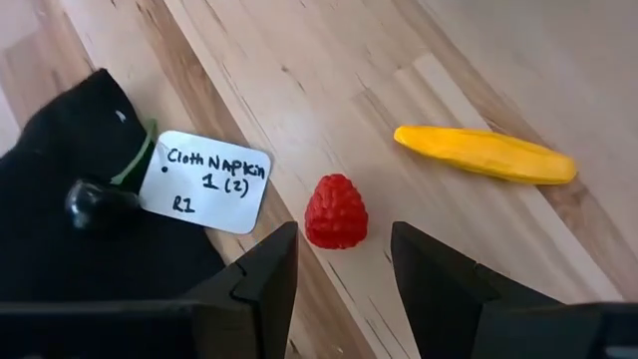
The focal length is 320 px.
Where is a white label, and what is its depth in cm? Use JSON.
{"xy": [204, 181], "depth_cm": 13.4}
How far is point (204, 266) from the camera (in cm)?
12.8
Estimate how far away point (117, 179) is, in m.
0.128
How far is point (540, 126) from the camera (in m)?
0.131
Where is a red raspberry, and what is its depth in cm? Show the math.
Location: (335, 210)
Opposite edges: (336, 174), (336, 248)
Size in the image = 248 − 174 = 74 px
True size ≈ 2.7 cm
Distance = focal length × true size ÷ size in the image = 320 × 2.7 ÷ 74 = 11.7 cm
